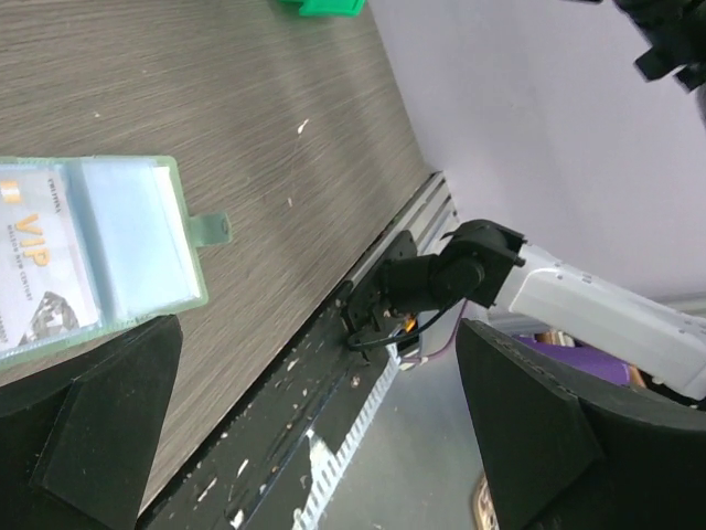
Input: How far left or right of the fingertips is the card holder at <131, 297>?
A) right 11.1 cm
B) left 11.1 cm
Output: B) left 11.1 cm
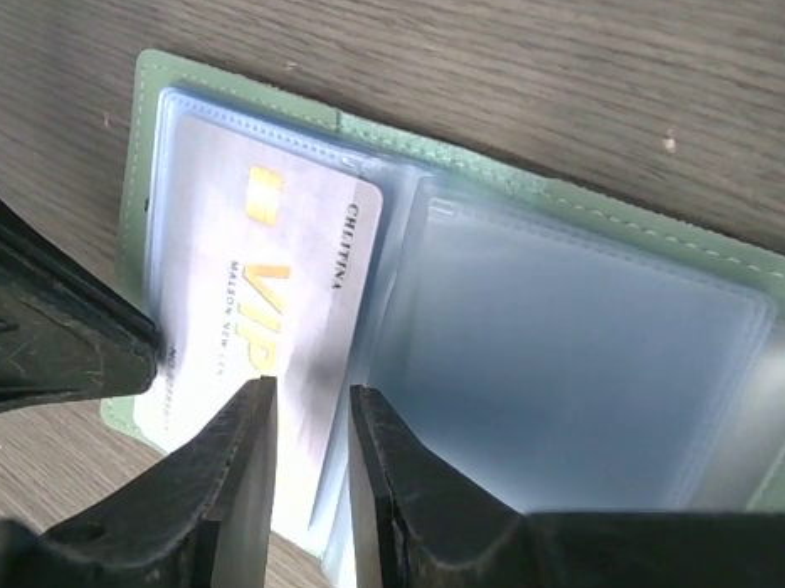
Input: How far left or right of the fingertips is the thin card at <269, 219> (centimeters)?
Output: Left 0.8 cm
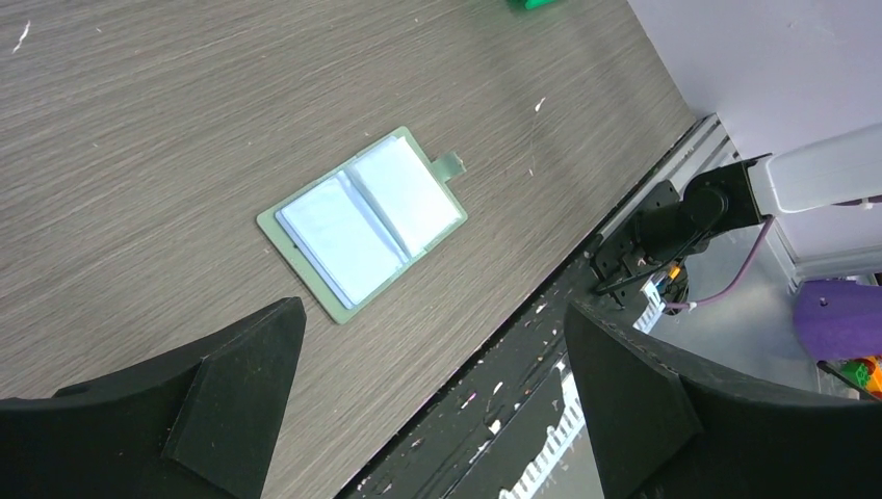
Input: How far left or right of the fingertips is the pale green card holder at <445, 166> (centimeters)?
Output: Right 0.8 cm
